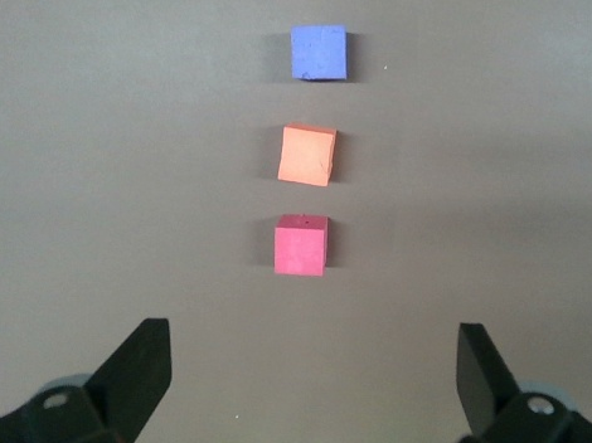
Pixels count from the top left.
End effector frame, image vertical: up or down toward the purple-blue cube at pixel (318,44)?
Looks like up.
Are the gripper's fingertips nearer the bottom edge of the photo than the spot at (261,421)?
No.
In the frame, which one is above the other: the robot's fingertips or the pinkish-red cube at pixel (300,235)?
In the frame, the pinkish-red cube at pixel (300,235) is above the robot's fingertips.
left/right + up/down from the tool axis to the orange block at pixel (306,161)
Jog 0.036 m to the left and 0.031 m up.
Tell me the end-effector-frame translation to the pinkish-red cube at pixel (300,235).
The fingertips will meet the pinkish-red cube at pixel (300,235) after a gripper-frame move of 0.045 m to the left, 0.059 m down and 0.422 m forward.
